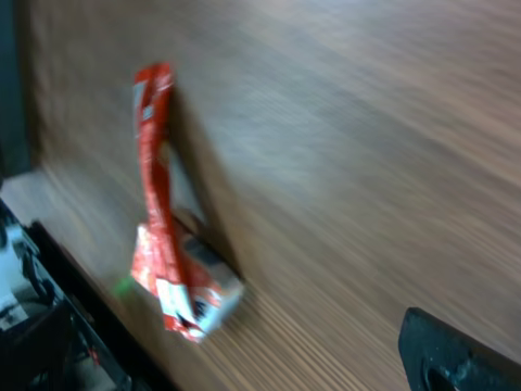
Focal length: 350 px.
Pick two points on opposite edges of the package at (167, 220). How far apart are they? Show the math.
Physical span ≈ 14.0 cm
Edges: (135, 125), (206, 335)
Span in pixels = √((206 − 135)² + (335 − 125)²) = 222 px
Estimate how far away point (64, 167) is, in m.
0.329
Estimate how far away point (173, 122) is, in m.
0.202
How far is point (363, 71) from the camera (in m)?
0.125
